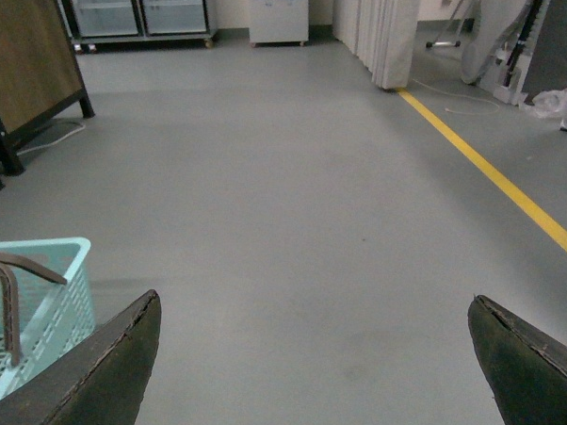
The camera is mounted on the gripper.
Q1. how far away is the spot at 320,305 from the camera in this shot
Give it in millimetres. No need to be exact.
A1. Around 807 mm

Q2. How far would I have to move to get from the spot at 304,295 to the spot at 216,365 in a straight line? Give it in millimetres. No need to be exact.
A2. Around 245 mm

Q3. Is the spot at 516,335 nearer the camera than the spot at 304,295, or is it the reverse?
A3. The spot at 516,335

Q4. Tell me if the spot at 318,318 is nearer to the camera than 2000 mm.
A4. Yes

Q5. Judging by depth only, is the spot at 216,365 nearer to the viewer than the spot at 101,341?
A5. No

Q6. How far back from the lens is the spot at 565,422? Give it in millimetres. No need to be exact.
A6. Around 69 mm

